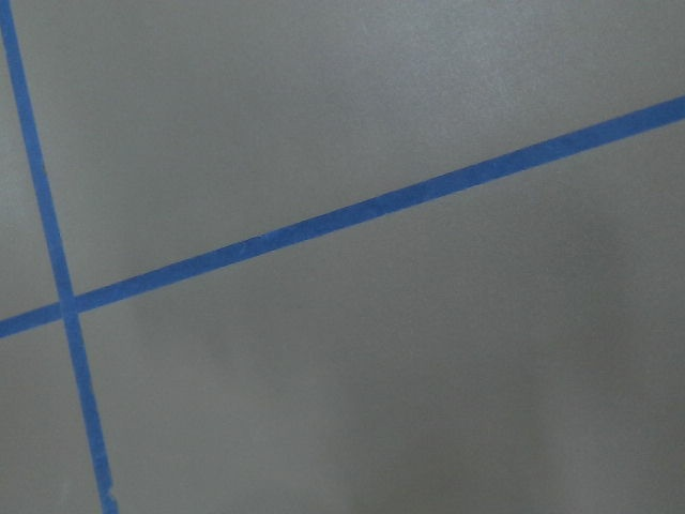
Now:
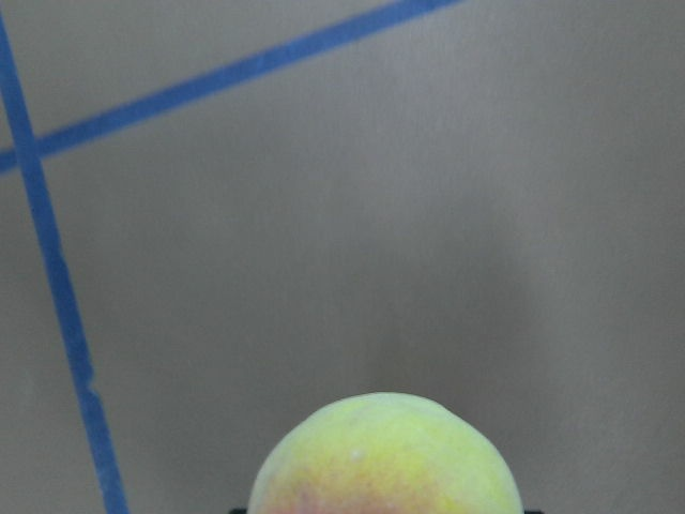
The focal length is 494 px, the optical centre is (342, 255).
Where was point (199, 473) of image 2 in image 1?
out of view
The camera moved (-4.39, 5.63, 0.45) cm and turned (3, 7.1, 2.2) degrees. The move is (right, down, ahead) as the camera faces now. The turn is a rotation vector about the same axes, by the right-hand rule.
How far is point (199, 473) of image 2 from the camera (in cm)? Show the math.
In image 1: out of view, so can't triangulate
Depth ~ 23.4 cm
